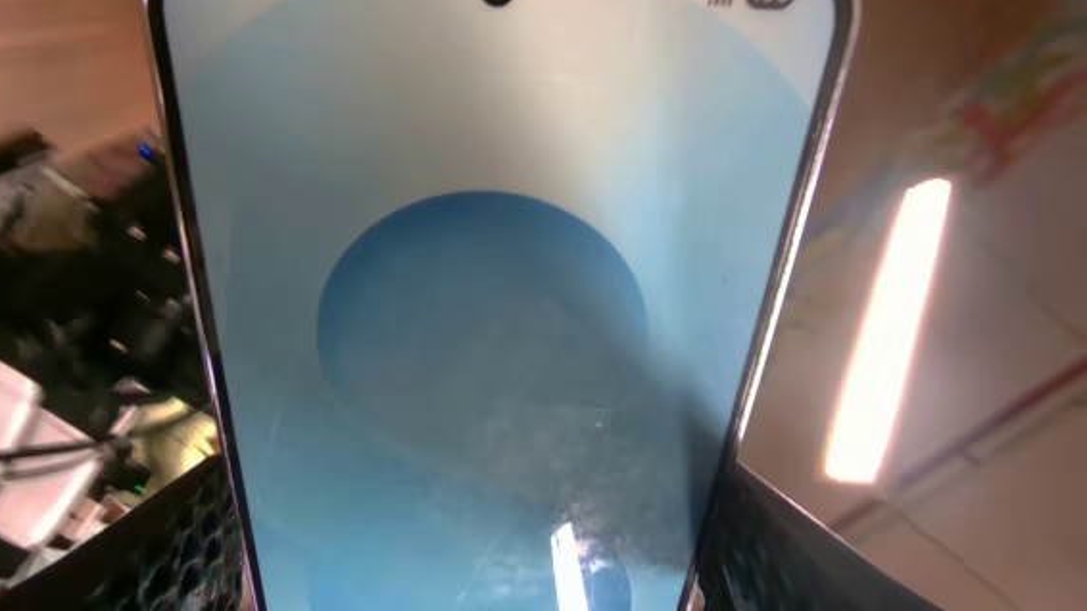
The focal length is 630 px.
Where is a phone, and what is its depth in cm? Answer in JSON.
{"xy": [500, 114], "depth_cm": 6.6}
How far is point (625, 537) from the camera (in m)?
0.089
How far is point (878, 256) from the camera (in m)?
2.025
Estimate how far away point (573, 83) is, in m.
0.064
